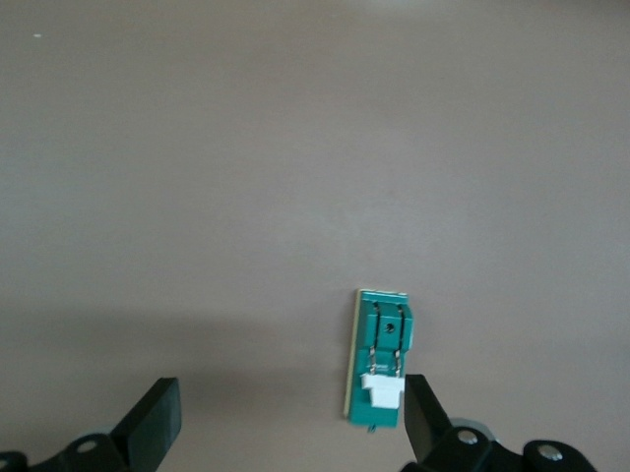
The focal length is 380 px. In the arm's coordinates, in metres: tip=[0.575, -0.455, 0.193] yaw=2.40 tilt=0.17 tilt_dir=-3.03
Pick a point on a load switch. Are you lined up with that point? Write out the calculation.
Load switch: pixel (382, 357)
Going straight down, the gripper lands at: (284, 315)
Gap right in the picture ≈ 0.084 m
Gap up in the picture ≈ -0.034 m
Picture right, in the arm's axes = (cos(yaw), sin(yaw)) = (cos(2.40), sin(2.40)) = (-0.737, 0.675)
Picture up, in the arm's axes = (-sin(yaw), cos(yaw)) = (-0.675, -0.737)
Move = gap right × picture right + gap up × picture up = 0.084 × (-0.737, 0.675) + (-0.034) × (-0.675, -0.737) = (-0.039, 0.082) m
Goal = tip + move = (0.575, -0.455) + (-0.039, 0.082) = (0.536, -0.373) m
Length of the move = √((-0.039)² + 0.082²) = 0.091 m
Lined up (within 0.02 m)? 0.091 ≥ 0.02, so no
